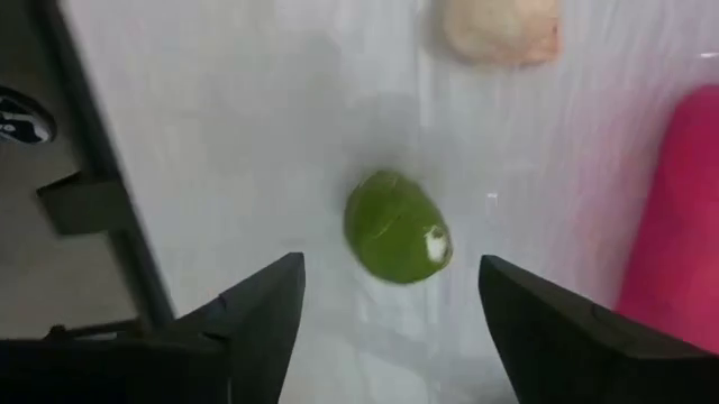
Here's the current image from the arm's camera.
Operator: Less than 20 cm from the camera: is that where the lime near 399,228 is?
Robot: Yep.
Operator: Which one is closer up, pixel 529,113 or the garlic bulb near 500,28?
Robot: garlic bulb near 500,28
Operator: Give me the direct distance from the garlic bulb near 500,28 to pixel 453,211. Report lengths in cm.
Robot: 9.5
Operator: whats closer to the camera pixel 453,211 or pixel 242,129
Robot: pixel 242,129
